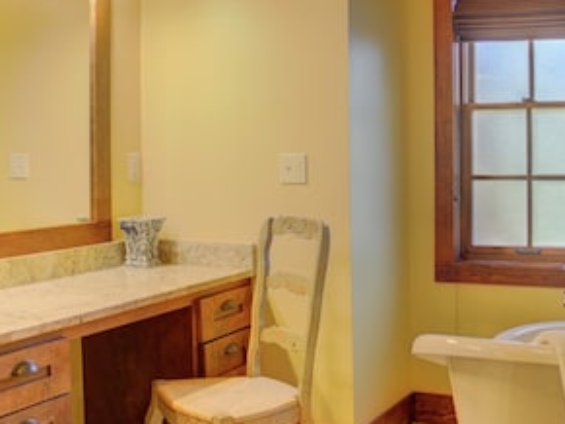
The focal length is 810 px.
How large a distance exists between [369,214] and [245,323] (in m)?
0.67

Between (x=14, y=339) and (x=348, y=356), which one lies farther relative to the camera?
(x=348, y=356)

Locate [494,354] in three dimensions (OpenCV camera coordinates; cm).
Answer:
(53, 36, 201)

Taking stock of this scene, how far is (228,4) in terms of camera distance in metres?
3.39

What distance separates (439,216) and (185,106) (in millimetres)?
1254

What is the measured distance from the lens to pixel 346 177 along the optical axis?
3.20m

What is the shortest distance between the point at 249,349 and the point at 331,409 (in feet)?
1.63

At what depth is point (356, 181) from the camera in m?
3.24

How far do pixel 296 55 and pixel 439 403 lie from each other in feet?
5.67

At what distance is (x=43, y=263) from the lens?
316 cm

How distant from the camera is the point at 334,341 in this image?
3.30 metres

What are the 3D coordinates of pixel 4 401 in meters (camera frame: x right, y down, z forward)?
(-0.75, 0.52, 2.37)

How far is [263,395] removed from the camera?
276 cm

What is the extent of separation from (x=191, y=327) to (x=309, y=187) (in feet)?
2.33

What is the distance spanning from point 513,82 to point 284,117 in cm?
112

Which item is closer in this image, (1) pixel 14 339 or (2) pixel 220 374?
(1) pixel 14 339

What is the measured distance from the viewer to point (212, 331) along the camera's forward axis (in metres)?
3.14

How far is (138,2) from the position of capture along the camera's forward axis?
357 centimetres

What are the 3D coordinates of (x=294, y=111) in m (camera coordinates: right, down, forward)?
(0.05, -0.41, 3.28)

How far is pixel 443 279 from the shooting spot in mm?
3720

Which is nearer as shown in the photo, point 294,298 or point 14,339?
point 14,339
